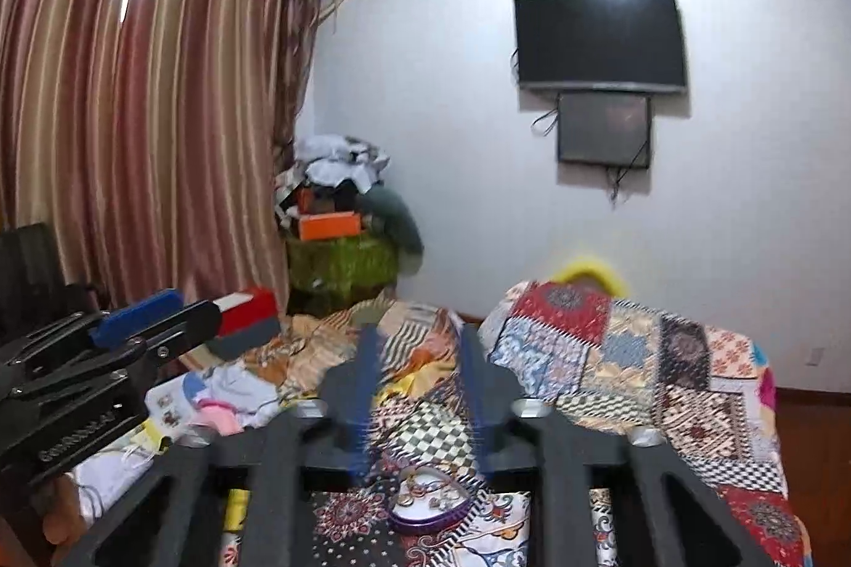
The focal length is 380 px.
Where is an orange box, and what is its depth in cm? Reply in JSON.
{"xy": [324, 225], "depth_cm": 170.6}
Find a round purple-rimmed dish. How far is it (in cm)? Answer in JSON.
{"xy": [430, 501], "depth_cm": 38.6}
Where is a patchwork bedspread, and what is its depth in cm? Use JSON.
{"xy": [615, 364], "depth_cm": 73.0}
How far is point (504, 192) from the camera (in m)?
1.718
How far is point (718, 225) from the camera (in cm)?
117.8
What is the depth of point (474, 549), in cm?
32.8
